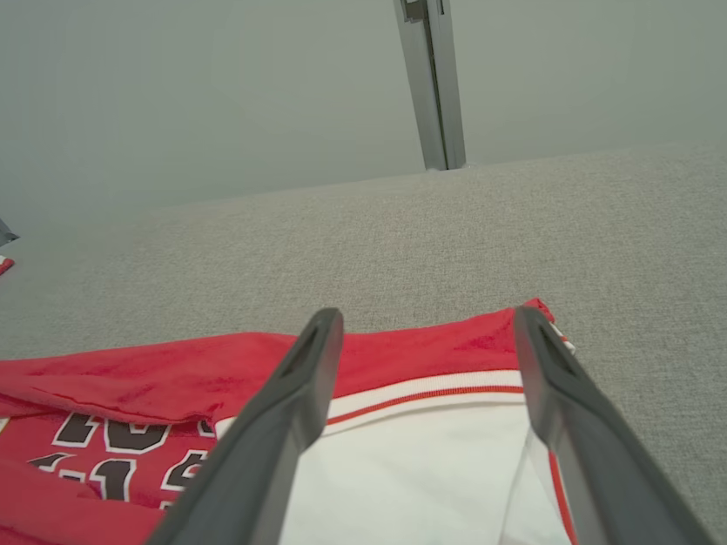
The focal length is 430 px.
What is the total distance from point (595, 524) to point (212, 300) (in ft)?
1.040

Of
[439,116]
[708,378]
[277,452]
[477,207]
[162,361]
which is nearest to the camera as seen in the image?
[277,452]

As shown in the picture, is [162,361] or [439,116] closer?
[162,361]

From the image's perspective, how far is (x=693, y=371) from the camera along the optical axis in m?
0.191

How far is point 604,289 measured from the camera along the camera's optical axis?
245 mm

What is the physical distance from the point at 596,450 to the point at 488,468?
120mm

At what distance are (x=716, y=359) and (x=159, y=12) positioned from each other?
2.693 feet

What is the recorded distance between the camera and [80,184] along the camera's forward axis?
0.933 meters

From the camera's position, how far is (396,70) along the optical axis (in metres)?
0.666

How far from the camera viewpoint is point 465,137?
2.311 ft

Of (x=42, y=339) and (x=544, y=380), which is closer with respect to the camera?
(x=544, y=380)

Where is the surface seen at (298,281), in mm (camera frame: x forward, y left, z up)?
(331, 48, -7)

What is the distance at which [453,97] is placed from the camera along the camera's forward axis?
0.670 metres

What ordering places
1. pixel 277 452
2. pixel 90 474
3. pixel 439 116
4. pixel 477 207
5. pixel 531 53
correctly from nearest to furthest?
pixel 277 452, pixel 90 474, pixel 477 207, pixel 531 53, pixel 439 116

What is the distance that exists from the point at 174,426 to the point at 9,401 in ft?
0.429

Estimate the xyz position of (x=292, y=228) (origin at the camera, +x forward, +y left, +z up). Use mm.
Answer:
(408, 65, 40)

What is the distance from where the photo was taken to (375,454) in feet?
0.636

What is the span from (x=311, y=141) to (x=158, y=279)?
1.492 feet

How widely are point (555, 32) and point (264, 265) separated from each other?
20.64 inches

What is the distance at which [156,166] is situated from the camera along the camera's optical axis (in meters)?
0.869

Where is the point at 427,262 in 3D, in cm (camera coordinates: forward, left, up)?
(30.9, -4.6, 0.7)

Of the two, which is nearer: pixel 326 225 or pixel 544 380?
pixel 544 380

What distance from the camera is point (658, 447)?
171 mm
